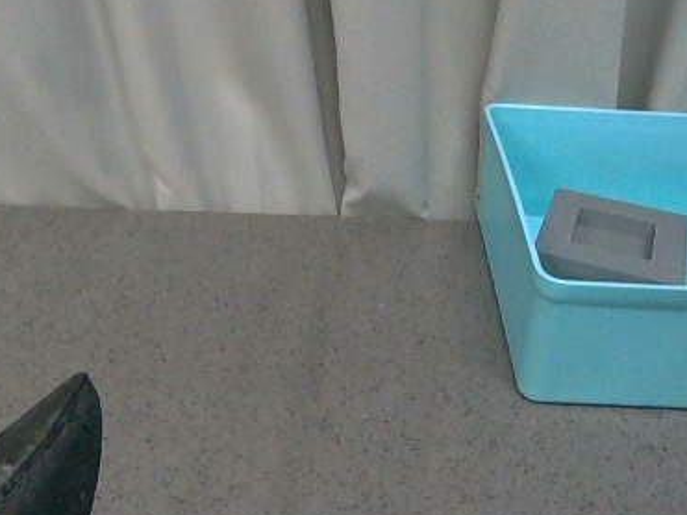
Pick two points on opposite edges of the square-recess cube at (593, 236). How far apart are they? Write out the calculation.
Real span ~ 9.4 cm
Endpoints: (541, 230), (686, 248)
Apparent span = sqrt((686 - 541)**2 + (248 - 230)**2) = 146 px
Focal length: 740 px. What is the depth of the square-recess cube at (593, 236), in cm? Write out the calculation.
Distance = focal length * real span / apparent span = 740 * 9.4 / 146 = 47.6 cm
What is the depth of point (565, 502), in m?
0.406
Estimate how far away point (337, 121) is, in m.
0.606
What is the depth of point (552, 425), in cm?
45.3
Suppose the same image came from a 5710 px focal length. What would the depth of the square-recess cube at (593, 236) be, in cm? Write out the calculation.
Distance = focal length * real span / apparent span = 5710 * 9.4 / 146 = 367.6 cm
